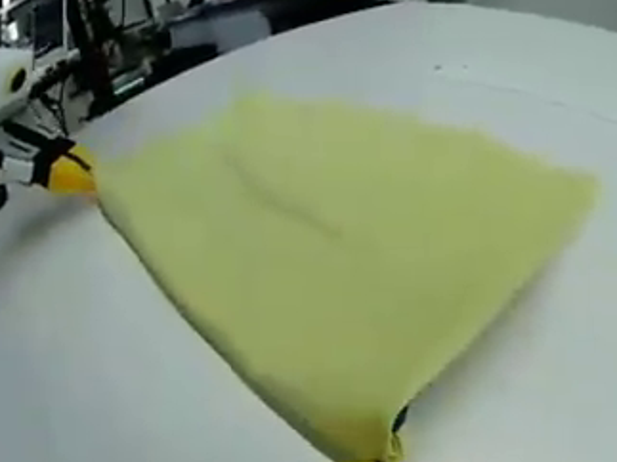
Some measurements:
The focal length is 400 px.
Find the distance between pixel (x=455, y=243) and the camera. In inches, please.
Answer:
7.2 inches
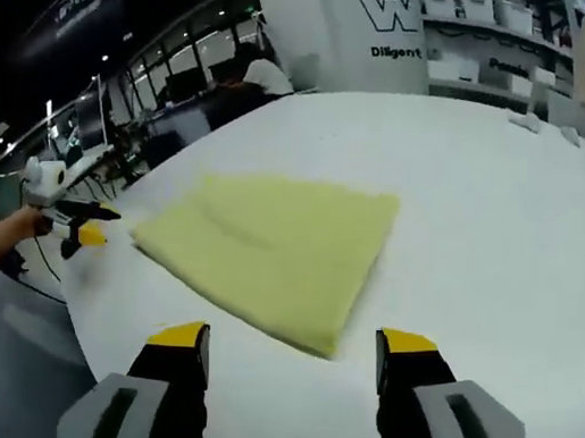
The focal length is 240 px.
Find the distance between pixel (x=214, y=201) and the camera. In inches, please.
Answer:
15.0 inches
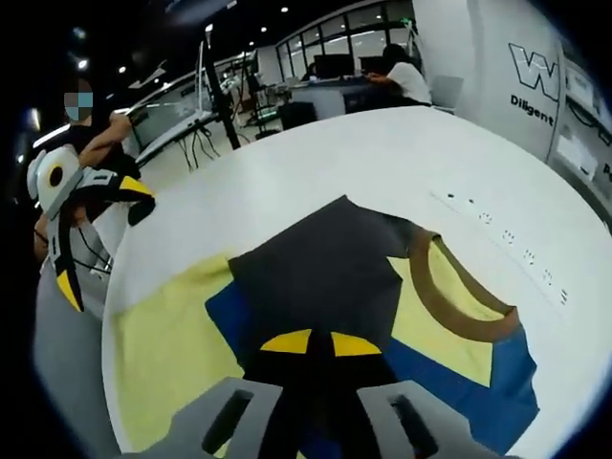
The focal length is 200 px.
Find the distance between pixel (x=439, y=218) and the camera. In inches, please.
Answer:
8.4 inches
